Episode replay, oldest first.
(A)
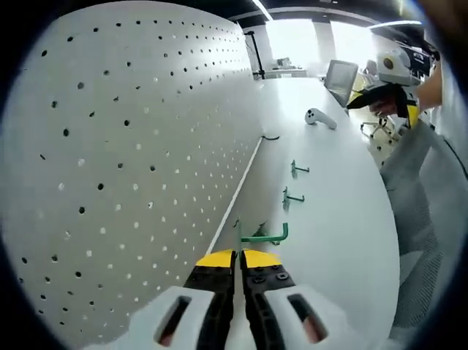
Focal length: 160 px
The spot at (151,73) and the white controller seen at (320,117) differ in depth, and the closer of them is the spot at (151,73).
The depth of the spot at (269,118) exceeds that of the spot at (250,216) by 320 millimetres.
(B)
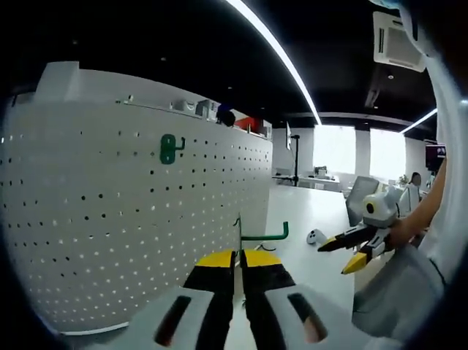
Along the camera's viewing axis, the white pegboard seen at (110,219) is 145 millimetres out.
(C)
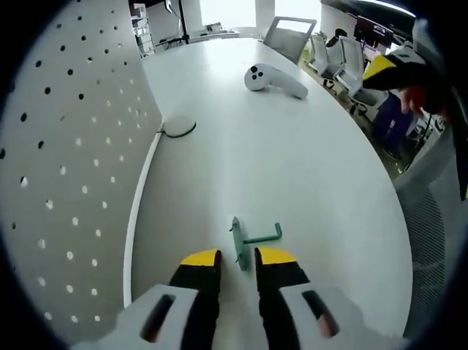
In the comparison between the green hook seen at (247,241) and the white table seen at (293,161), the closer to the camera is the green hook.
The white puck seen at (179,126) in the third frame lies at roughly 218 millimetres from the camera.
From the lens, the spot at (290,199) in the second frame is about 1230 millimetres away.
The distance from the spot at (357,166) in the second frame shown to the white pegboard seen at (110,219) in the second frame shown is 6012 millimetres.
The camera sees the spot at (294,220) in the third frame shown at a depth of 136 millimetres.
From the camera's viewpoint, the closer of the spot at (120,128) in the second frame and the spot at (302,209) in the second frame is the spot at (120,128) in the second frame.
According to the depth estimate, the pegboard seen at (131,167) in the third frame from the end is 114 millimetres from the camera.
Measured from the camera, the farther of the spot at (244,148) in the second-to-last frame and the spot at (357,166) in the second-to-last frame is the spot at (357,166) in the second-to-last frame.
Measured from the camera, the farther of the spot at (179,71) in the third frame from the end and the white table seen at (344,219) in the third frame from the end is the white table seen at (344,219) in the third frame from the end.
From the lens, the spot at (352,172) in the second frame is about 4309 millimetres away.
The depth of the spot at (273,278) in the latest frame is 65 millimetres.
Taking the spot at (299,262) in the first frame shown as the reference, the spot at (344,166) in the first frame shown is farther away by 118 millimetres.
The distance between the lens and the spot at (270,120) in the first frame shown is 585 millimetres.
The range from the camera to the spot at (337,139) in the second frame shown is 4537 millimetres.
